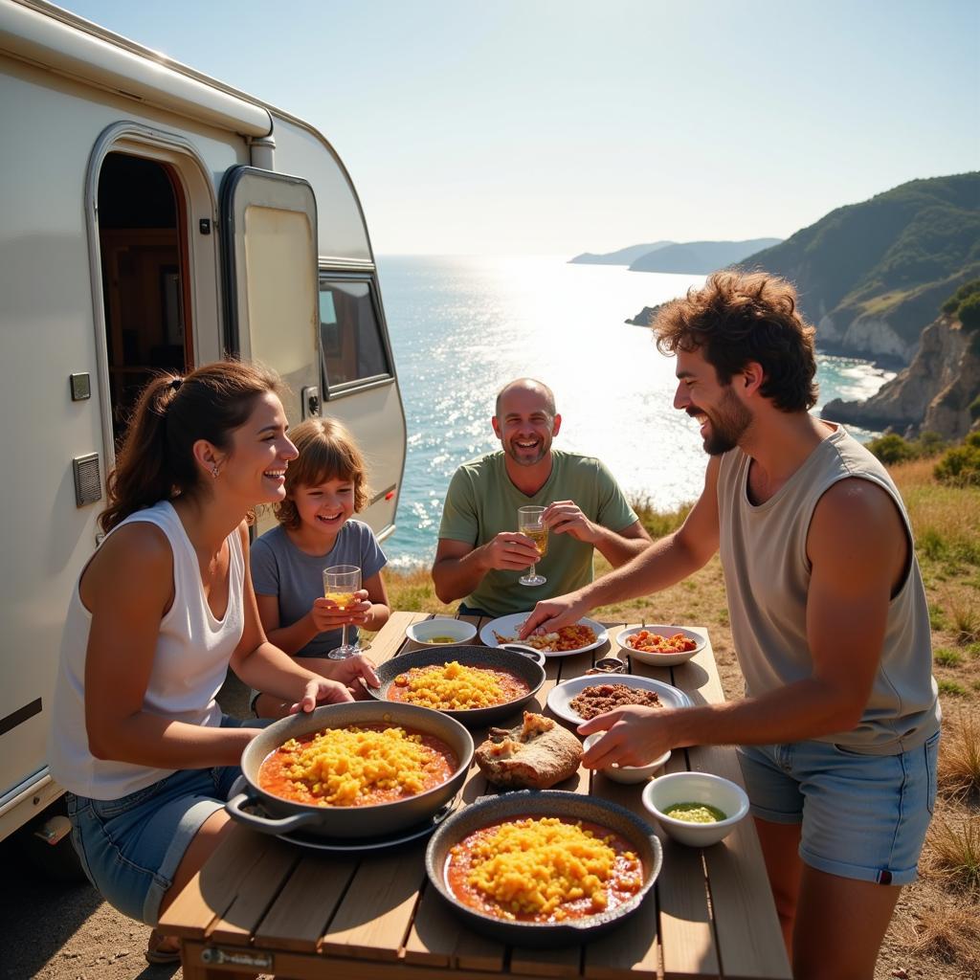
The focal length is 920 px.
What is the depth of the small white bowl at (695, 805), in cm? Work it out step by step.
Endpoints: (642, 802), (749, 803)
Actual size ~ 22.2 cm
Size in the image = sqrt((749 - 642)**2 + (803 - 802)**2) = 107 px
Distance from the camera = focal length * actual size / size in the image = 920 * 22.2 / 107 = 190.9 cm
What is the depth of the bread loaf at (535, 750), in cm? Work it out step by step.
Endpoints: (474, 751), (583, 750)
Actual size ~ 23.6 cm
Size in the image = sqrt((583 - 474)**2 + (751 - 750)**2) = 109 px
Distance from the camera = focal length * actual size / size in the image = 920 * 23.6 / 109 = 199.2 cm
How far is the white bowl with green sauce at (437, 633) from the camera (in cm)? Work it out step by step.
Endpoints: (406, 634), (476, 628)
Actual size ~ 23.1 cm
Size in the image = sqrt((476 - 406)**2 + (634 - 628)**2) = 70 px
Distance from the camera = focal length * actual size / size in the image = 920 * 23.1 / 70 = 303.6 cm
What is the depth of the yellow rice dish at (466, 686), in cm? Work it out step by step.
Endpoints: (387, 694), (525, 686)
Actual size ~ 35.7 cm
Size in the image = sqrt((525 - 387)**2 + (694 - 686)**2) = 138 px
Distance from the camera = focal length * actual size / size in the image = 920 * 35.7 / 138 = 238.0 cm
